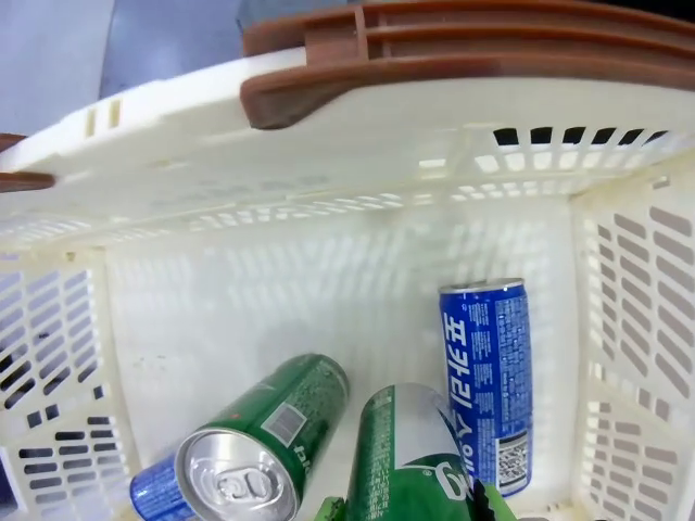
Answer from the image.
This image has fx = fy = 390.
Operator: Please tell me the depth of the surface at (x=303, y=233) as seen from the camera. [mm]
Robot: About 249 mm.
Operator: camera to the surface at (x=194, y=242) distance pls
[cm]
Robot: I'd say 25.7 cm.
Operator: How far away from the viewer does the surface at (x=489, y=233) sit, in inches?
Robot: Its depth is about 9.3 in.
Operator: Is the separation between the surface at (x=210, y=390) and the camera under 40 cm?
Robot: Yes
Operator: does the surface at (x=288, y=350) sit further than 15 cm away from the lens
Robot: Yes
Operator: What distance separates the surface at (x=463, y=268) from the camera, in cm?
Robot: Estimated at 24.3 cm.
